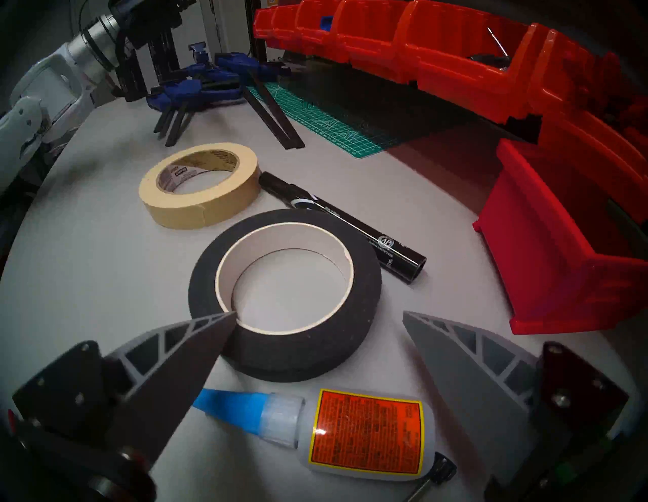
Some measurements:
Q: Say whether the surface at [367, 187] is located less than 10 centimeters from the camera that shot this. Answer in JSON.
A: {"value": false}
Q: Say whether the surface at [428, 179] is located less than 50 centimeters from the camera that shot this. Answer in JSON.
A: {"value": true}
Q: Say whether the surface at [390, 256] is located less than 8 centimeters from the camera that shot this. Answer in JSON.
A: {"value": false}
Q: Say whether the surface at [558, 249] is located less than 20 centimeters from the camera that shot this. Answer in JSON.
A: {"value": true}
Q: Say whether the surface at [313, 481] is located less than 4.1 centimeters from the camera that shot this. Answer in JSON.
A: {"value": false}
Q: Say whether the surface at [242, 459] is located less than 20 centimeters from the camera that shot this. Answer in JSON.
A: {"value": true}
